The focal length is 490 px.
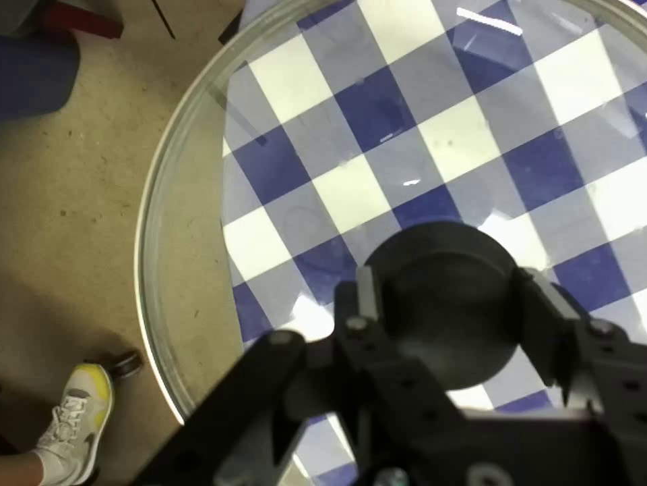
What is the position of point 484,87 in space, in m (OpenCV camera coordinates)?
(0.105, -0.101, 0.316)

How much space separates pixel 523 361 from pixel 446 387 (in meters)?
0.24

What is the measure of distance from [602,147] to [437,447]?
11.94 inches

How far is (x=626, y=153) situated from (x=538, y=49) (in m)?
0.09

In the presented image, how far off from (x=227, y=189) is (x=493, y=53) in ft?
0.67

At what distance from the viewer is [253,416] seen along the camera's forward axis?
93 millimetres

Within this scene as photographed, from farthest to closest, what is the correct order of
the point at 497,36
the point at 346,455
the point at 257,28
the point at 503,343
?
1. the point at 346,455
2. the point at 497,36
3. the point at 257,28
4. the point at 503,343

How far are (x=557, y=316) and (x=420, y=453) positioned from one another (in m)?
0.07

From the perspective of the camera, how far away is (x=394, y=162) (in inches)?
13.37

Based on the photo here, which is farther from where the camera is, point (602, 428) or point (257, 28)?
point (257, 28)

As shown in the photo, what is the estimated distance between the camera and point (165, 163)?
0.21m

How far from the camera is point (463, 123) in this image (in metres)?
0.33

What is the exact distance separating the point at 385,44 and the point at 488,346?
0.23m

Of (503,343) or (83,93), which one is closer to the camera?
(503,343)

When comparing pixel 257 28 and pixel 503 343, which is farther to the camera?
pixel 257 28

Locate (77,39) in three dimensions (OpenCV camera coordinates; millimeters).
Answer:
(-529, -440, 1107)

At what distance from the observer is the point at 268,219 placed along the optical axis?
36.6 centimetres

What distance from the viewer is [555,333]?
13.1 cm

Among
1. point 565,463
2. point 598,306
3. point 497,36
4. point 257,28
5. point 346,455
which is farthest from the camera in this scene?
point 346,455

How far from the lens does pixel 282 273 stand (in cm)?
37.7

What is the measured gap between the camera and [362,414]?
4.20 inches

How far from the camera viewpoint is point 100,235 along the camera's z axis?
1224 millimetres

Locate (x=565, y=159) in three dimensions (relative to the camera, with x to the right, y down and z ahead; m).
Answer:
(0.161, -0.055, 0.320)
